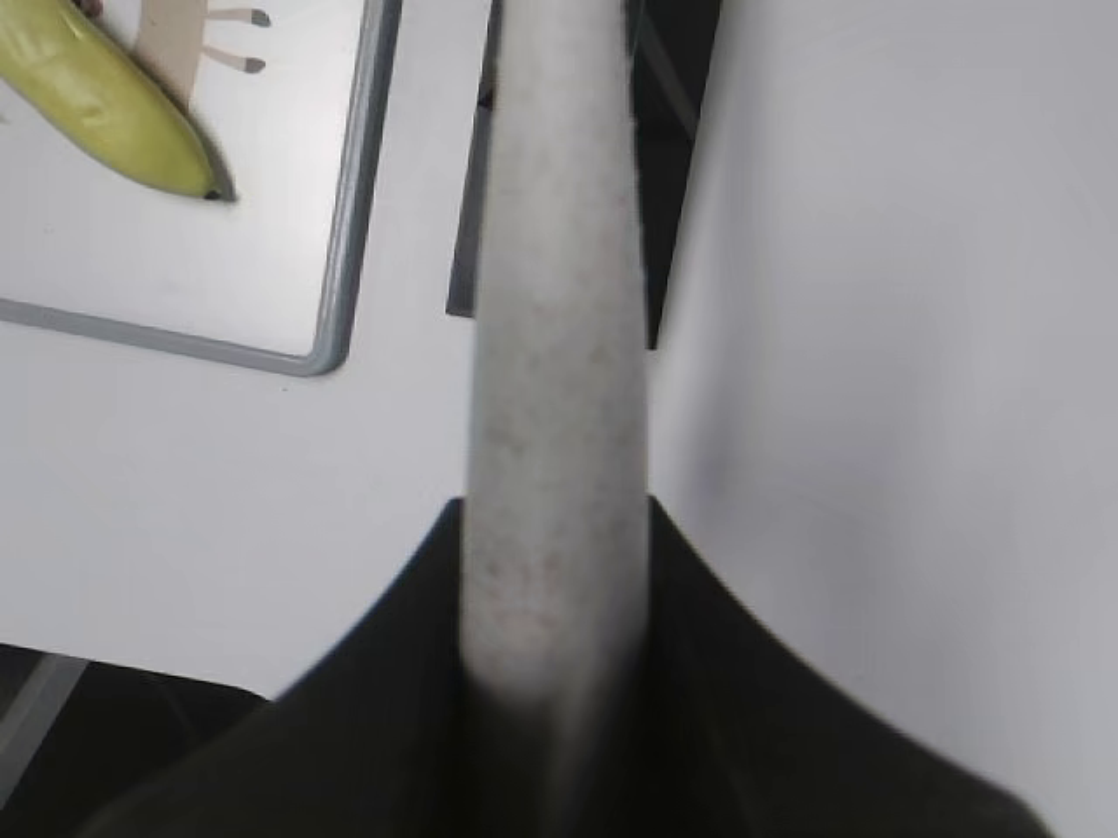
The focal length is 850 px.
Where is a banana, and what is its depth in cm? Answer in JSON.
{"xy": [60, 61], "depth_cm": 26.9}
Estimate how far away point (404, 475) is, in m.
0.327
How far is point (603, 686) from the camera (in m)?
0.080
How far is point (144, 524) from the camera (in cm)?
33.2
